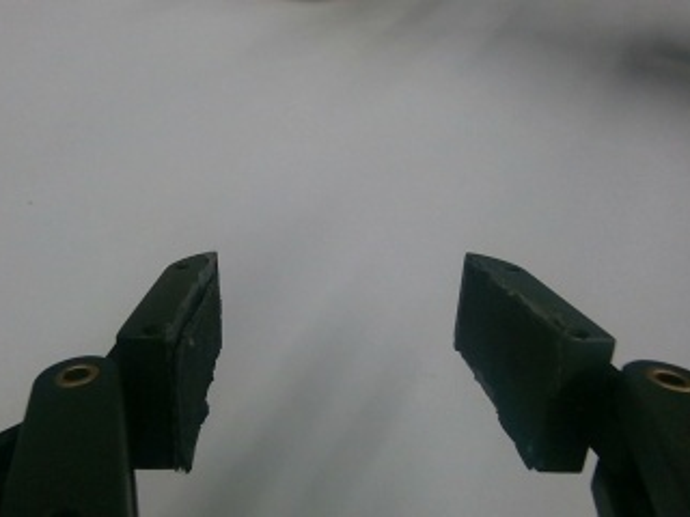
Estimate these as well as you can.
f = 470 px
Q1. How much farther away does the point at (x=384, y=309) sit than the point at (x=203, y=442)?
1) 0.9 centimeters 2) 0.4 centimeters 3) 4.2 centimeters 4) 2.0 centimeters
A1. 3

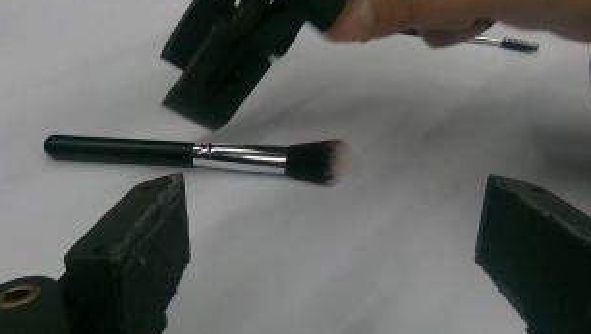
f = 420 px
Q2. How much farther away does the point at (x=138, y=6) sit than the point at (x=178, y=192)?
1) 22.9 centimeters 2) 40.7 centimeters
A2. 1

